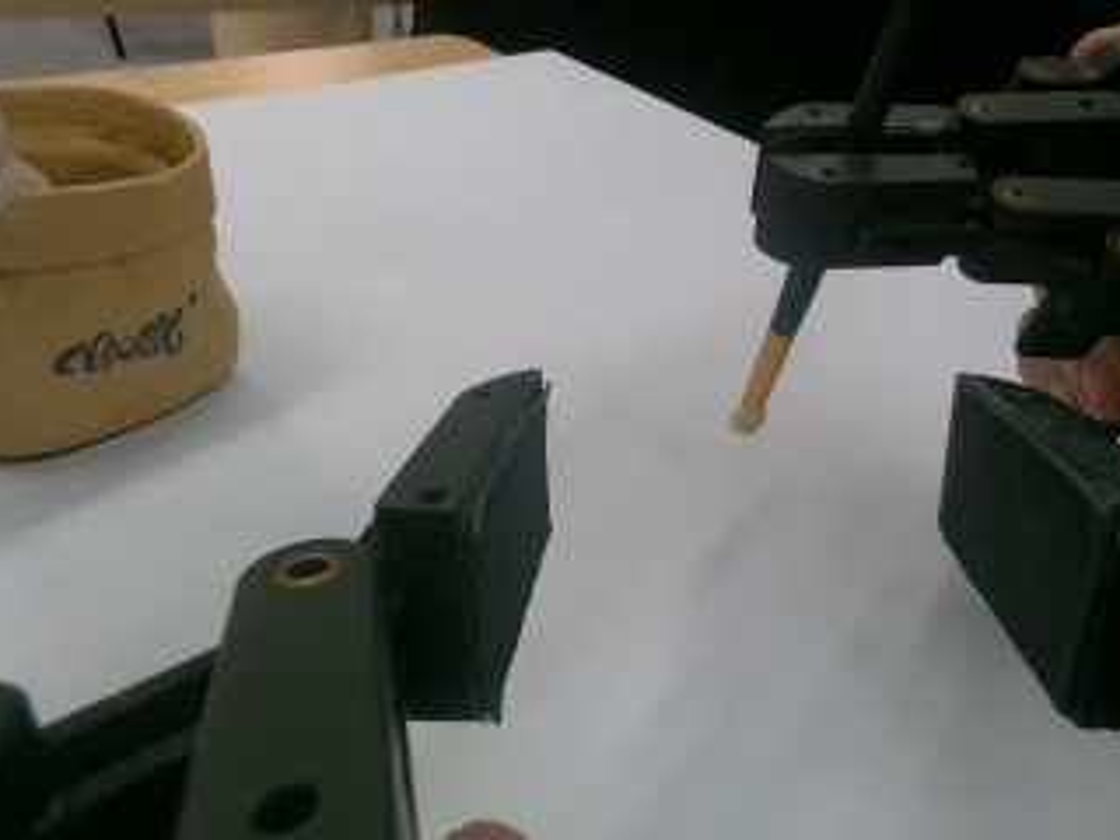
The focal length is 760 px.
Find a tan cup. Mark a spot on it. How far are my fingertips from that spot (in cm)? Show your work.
Where the fingertips would meet: at (739, 433), depth ≈ 11.2 cm
Tan cup: at (82, 306), depth ≈ 19.0 cm
Ahead = object depth − fingertip depth = 19.0 − 11.2 = 7.8 cm
Right of the fingertips ≈ -15.9 cm
Down from the fingertips ≈ -3.1 cm
Straight-line distance = √(ahead² + right² + down²) = √(7.8² + (-15.9)² + (-3.1)²) = 18.0 cm
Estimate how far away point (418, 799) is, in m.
0.167
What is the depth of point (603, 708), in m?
0.195
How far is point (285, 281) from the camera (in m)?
0.298
